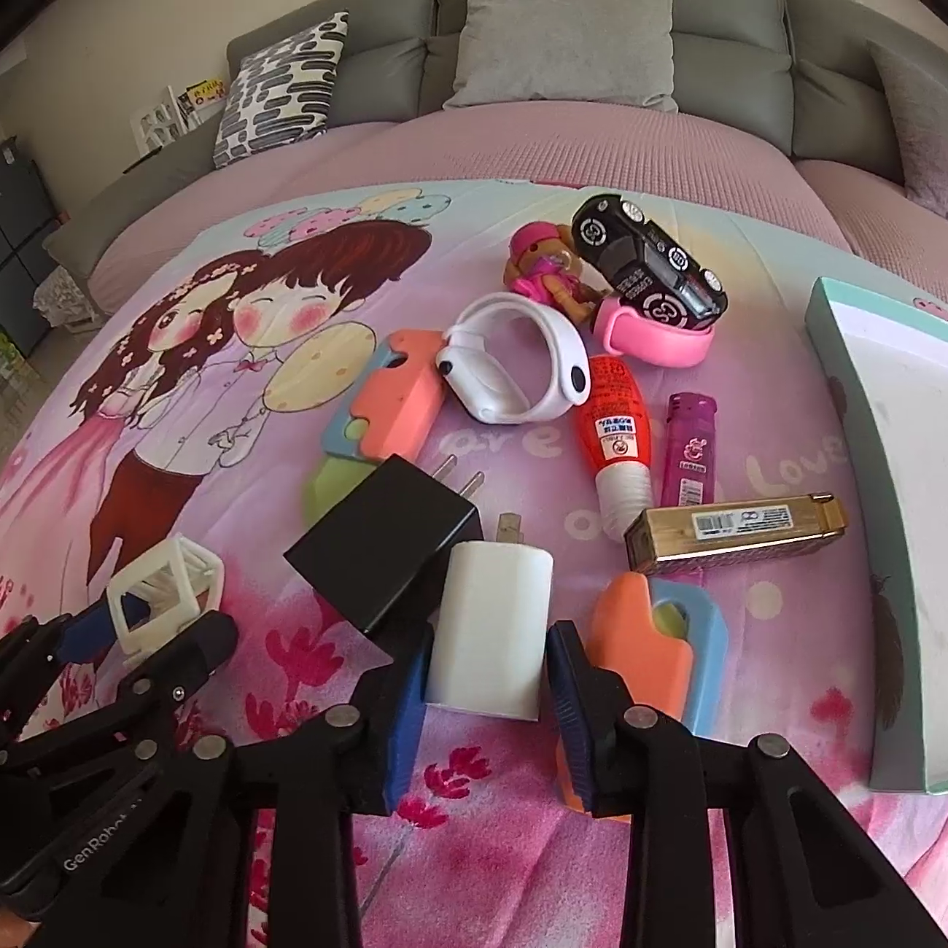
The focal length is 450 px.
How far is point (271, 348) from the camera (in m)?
0.230
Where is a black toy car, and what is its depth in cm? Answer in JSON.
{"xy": [638, 258], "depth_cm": 14.3}
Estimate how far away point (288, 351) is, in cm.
22.5
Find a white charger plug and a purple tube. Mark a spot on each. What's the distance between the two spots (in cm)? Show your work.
White charger plug: at (496, 597), depth: about 10.6 cm
Purple tube: at (690, 436), depth: about 15.2 cm
Difference across the image: about 8.8 cm
Depth difference = 15.2 - 10.6 = 4.6 cm
Distance = sqrt(difference across the image^2 + depth difference^2) = sqrt(8.8^2 + 4.6^2) = 9.9 cm
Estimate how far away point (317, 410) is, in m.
0.197
